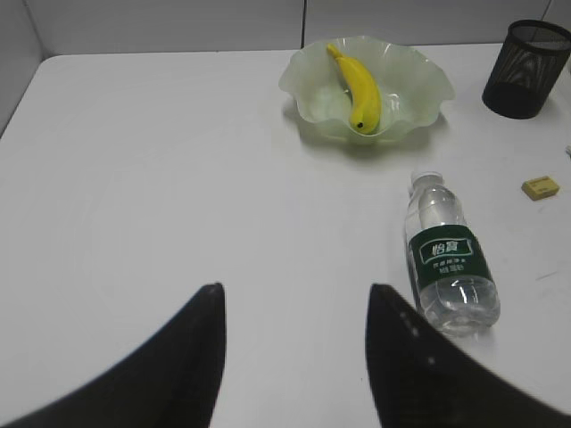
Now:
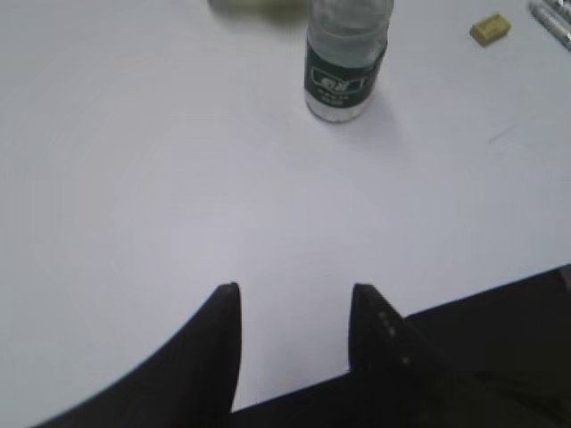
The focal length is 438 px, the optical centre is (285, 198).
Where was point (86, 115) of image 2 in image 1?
[187, 202]
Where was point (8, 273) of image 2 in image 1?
[92, 318]
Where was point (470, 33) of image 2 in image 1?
[522, 188]
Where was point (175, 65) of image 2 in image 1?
[264, 176]
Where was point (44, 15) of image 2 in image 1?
[169, 126]
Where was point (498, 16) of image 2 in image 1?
[547, 178]
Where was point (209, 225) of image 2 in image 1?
[272, 308]
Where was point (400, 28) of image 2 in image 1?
[458, 175]
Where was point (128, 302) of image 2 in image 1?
hidden
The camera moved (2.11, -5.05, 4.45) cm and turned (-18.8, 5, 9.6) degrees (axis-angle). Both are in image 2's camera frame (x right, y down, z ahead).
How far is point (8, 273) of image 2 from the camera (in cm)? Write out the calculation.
Same point in image 1: (92, 318)
Lens distortion: small
With the camera's turn undone = (92, 318) rotated by (18.8, -5, -9.6) degrees = (66, 207)
Shift in y = 207 − 273 = -66 px
Pixels from centre = 207 − 198 = 9 px
Depth = (focal length × move down − pixels from centre × move ahead) ÷ shift = (438 × (-5.05) − 9 × 4.45) ÷ (-66) = (-2211.9 − 40.05) ÷ (-66) = -2251.95 ÷ (-66) = 34.1 cm
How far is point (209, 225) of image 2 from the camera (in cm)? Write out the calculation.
Same point in image 1: (272, 308)
Lens distortion: small
With the camera's turn undone = (272, 308) rotated by (18.8, -5, -9.6) degrees = (241, 167)
Shift in y = 167 − 225 = -58 px
Pixels from centre = 167 − 198 = -31 px
Depth = (focal length × move down − pixels from centre × move ahead) ÷ shift = (438 × (-5.05) − (-31) × 4.45) ÷ (-58) = (-2211.9 − (-137.95)) ÷ (-58) = -2073.95 ÷ (-58) = 35.8 cm
